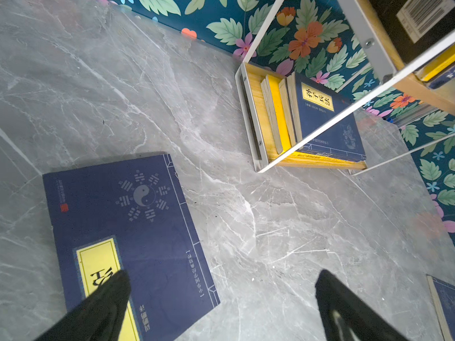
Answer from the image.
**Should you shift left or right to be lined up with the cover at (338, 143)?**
right

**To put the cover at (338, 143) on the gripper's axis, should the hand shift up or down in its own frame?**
down

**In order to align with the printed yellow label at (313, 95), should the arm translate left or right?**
right

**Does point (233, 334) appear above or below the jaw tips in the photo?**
below

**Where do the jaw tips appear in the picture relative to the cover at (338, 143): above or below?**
below

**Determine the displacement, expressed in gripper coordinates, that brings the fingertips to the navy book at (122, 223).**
left 10.6 centimetres, down 4.9 centimetres, forward 10.0 centimetres

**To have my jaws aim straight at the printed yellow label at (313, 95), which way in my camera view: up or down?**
up

